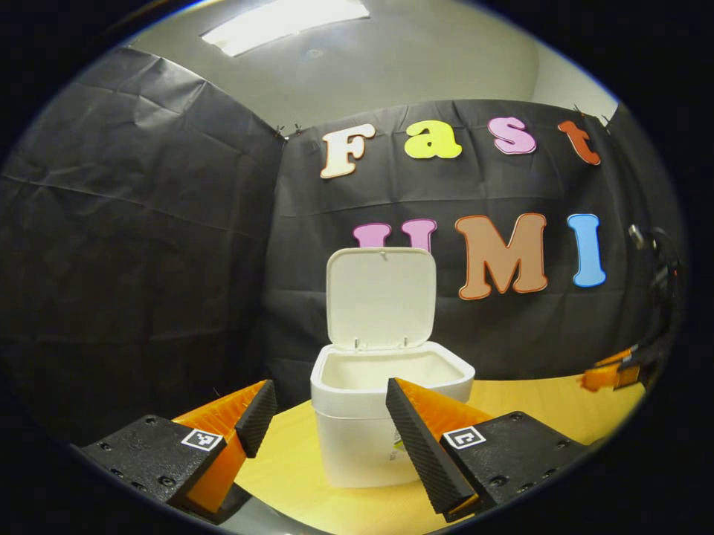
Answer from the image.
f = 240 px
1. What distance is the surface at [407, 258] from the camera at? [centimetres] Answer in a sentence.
The surface at [407, 258] lies at roughly 37.7 cm from the camera.
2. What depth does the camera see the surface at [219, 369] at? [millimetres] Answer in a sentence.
The distance between the lens and the surface at [219, 369] is 626 mm.
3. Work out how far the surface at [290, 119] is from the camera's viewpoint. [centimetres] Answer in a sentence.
The depth of the surface at [290, 119] is 159.7 cm.
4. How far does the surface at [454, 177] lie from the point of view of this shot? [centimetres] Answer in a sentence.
Along the camera's viewing axis, the surface at [454, 177] is 72.6 cm out.
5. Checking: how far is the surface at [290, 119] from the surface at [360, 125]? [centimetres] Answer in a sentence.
The distance separating the surface at [290, 119] and the surface at [360, 125] is roughly 114.2 cm.
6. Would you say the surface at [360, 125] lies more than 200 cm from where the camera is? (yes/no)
no
